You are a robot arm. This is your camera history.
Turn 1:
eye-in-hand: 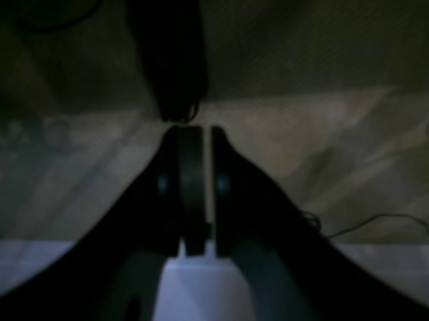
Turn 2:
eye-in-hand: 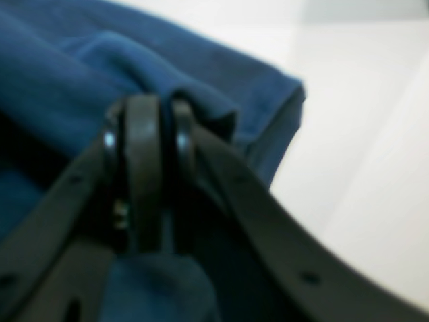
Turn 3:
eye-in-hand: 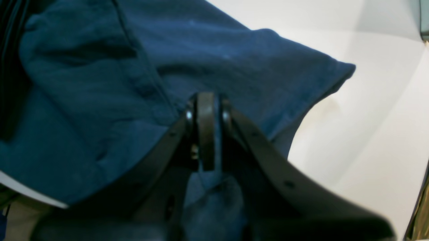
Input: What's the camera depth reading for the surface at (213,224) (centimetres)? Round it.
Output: 18 centimeters
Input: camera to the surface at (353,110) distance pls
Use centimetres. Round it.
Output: 22 centimeters
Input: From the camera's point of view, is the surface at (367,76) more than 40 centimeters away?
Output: no
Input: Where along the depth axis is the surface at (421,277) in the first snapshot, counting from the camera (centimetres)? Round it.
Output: 104 centimeters
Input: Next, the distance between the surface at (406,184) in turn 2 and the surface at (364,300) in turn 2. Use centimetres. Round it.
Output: 31 centimeters
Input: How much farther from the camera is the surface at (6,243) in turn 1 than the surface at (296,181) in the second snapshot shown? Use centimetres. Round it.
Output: 91 centimeters
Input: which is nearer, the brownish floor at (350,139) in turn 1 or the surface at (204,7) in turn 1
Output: the surface at (204,7) in turn 1
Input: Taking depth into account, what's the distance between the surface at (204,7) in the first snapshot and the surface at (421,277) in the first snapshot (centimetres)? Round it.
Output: 109 centimeters
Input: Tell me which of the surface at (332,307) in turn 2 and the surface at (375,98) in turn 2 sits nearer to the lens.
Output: the surface at (332,307) in turn 2
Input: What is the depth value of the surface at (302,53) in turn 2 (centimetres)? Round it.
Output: 28 centimeters
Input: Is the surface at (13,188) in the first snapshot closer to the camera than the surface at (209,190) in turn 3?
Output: no
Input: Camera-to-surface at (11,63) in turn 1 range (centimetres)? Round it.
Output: 67 centimeters
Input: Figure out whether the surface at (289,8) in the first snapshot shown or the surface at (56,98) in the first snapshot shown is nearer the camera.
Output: the surface at (289,8) in the first snapshot shown
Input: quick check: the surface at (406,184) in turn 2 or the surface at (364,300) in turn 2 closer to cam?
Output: the surface at (364,300) in turn 2
